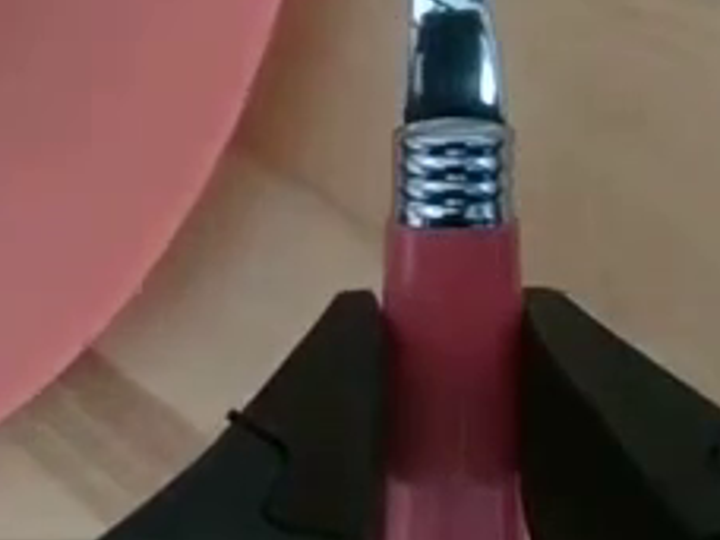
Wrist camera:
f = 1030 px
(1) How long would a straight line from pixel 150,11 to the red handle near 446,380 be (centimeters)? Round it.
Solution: About 9 centimeters.
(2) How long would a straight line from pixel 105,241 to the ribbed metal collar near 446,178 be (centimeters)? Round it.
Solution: About 8 centimeters.
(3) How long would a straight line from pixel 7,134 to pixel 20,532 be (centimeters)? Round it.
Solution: About 7 centimeters.
